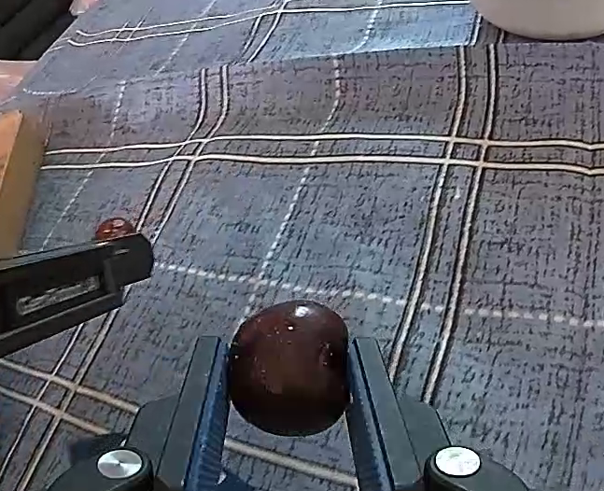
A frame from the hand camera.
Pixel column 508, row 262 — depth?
207 mm.
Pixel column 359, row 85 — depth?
298 mm.
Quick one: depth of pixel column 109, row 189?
329 mm.
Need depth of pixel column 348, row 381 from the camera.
110 mm.
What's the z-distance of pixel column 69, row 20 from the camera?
1105 mm.
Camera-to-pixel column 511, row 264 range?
207 mm.
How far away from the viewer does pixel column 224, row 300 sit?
248 mm.
